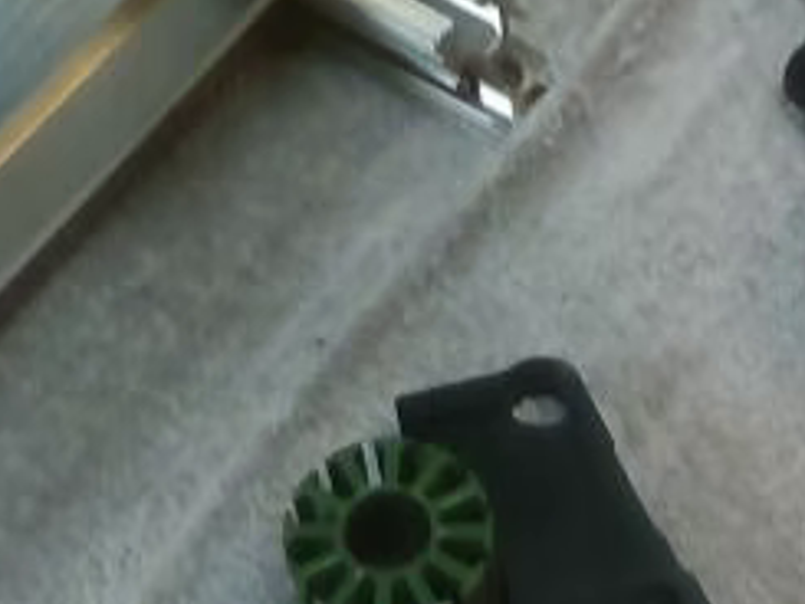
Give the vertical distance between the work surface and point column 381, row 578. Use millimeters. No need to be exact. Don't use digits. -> Forty millimetres
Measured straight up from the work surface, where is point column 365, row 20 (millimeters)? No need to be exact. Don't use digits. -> Nineteen millimetres
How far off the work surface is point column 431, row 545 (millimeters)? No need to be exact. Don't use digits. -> Forty millimetres
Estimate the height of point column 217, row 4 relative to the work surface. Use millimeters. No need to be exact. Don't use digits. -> Thirty-seven millimetres
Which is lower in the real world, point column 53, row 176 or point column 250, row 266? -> Point column 250, row 266
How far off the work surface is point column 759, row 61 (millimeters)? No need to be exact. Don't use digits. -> Zero millimetres
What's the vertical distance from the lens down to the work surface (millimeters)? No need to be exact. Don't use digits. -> Three hundred seventy-seven millimetres
